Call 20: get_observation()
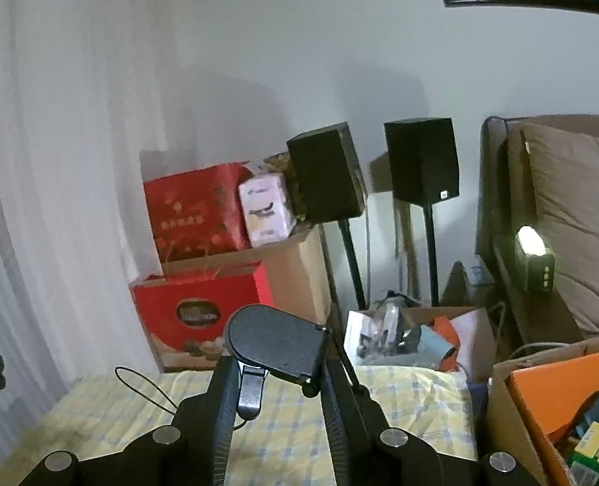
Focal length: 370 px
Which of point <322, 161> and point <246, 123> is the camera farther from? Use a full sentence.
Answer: Seen from the camera, of point <322, 161> and point <246, 123> the further one is point <246, 123>.
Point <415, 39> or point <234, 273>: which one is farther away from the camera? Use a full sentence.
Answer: Of point <415, 39> and point <234, 273>, the one farther from the camera is point <415, 39>.
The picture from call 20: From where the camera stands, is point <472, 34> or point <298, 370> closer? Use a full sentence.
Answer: Of point <472, 34> and point <298, 370>, the lower depth value goes to point <298, 370>.
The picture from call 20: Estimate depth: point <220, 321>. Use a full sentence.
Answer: The distance from the camera to point <220, 321> is 31.4 inches.
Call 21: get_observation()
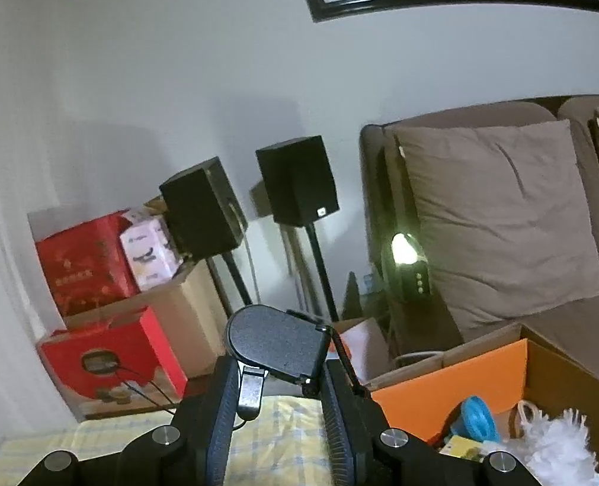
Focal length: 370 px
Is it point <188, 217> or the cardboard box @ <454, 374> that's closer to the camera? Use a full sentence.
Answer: The nearer to the camera, of point <188, 217> and the cardboard box @ <454, 374>, is the cardboard box @ <454, 374>.
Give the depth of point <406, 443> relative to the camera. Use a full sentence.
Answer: The estimated depth of point <406, 443> from the camera is 2.8 inches.
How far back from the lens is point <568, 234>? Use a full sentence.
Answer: The estimated depth of point <568, 234> from the camera is 29.9 inches.
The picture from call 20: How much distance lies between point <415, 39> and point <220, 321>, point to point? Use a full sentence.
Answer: Point <415, 39> and point <220, 321> sit about 38.7 inches from each other.
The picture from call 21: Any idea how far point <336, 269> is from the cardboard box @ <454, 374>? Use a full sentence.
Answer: Taking depth into account, point <336, 269> and the cardboard box @ <454, 374> are 33.7 inches apart.
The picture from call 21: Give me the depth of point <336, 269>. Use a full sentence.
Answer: The camera is separated from point <336, 269> by 47.6 inches.
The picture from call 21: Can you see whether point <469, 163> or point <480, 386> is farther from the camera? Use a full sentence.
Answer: Checking point <469, 163> against point <480, 386>, the farther from the camera turns out to be point <469, 163>.
